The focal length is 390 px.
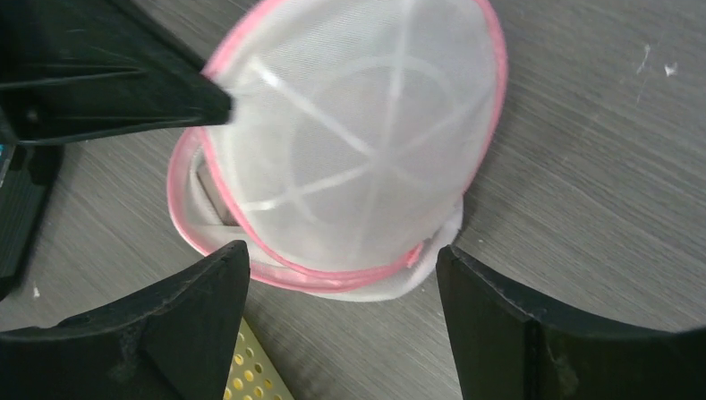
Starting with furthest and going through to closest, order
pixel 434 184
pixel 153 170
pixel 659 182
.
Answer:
1. pixel 153 170
2. pixel 659 182
3. pixel 434 184

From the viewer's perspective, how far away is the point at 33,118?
148mm

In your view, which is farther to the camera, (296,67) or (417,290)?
(417,290)

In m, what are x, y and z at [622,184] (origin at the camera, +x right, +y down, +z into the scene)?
(0.180, -0.010, 0.258)

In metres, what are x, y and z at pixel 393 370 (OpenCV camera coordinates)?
(0.032, 0.136, 0.306)

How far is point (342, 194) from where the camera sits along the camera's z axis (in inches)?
7.63

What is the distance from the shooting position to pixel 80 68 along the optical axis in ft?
0.472

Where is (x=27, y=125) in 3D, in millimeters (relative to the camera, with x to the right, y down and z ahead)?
(-126, -29, 147)

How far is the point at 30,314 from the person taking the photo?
0.439 meters

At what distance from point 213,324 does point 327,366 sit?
23.8 cm

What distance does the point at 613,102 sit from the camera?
0.260 metres

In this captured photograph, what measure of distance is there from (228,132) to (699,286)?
297mm

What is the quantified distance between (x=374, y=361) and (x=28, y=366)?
291mm

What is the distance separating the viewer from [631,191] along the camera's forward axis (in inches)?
10.09

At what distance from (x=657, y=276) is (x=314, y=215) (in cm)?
22.9

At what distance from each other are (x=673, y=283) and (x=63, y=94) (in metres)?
0.348

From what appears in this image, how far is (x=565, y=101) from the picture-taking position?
269 millimetres

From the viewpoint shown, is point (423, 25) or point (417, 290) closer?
point (423, 25)

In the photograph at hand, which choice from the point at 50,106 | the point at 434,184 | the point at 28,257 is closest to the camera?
the point at 50,106

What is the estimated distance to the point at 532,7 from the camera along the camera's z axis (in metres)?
0.275

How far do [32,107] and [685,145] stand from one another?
35.1 centimetres

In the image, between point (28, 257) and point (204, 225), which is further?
point (28, 257)

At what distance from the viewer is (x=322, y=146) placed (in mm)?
178
